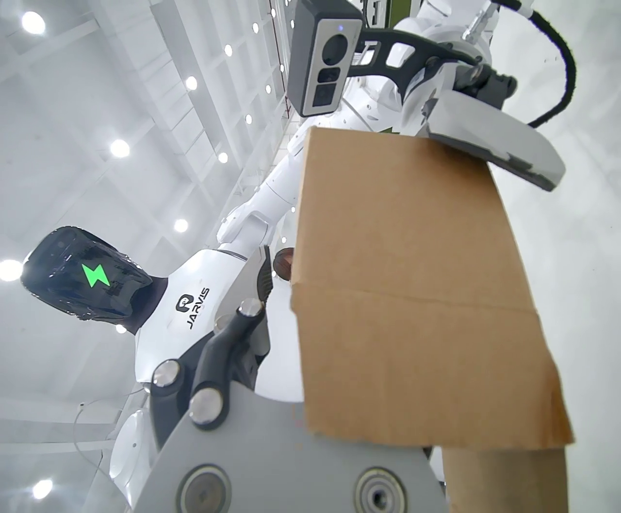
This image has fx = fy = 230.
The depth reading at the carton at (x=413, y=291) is 6.5 cm.
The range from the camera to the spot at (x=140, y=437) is 34.0 cm.
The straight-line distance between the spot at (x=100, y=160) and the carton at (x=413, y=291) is 457.9 cm.
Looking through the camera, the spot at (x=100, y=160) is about 320.5 cm away.
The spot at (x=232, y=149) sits 486.0 cm from the camera.
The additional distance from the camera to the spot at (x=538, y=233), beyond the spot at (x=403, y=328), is 21.8 cm.
